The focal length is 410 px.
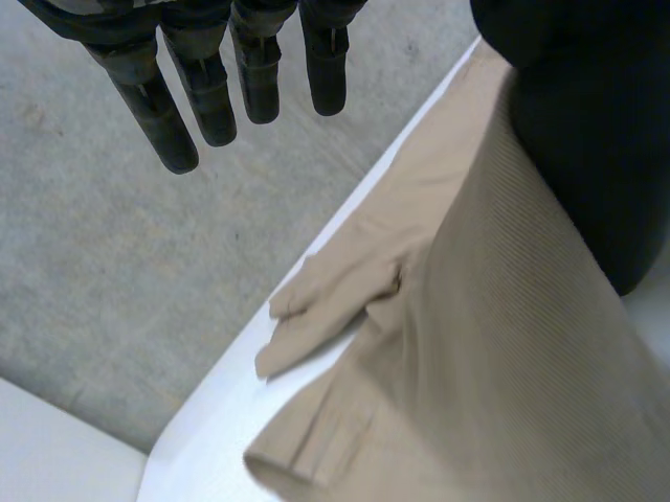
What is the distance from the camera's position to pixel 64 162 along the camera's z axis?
1.862 ft

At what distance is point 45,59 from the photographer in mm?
546

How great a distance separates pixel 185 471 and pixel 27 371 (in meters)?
0.324

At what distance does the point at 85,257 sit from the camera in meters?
0.591

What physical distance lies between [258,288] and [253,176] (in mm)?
178

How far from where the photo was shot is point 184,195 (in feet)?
2.022

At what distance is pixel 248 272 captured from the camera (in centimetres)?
65.8

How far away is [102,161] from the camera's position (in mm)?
580

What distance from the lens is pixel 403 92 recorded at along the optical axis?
2.260 feet

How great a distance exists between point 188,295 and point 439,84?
1.784 feet

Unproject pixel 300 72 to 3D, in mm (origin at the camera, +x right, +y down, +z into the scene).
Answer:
(-55, -284, 638)

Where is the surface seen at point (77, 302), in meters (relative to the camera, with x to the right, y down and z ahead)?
(-0.377, 0.071, 0.596)

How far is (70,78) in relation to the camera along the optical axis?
0.556m

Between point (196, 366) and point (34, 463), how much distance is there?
22.9cm

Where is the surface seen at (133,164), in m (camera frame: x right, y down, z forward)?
(-0.293, -0.130, 0.592)

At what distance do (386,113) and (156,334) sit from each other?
51.3 centimetres

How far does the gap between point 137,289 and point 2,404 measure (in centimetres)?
21.6

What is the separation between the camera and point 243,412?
425 millimetres
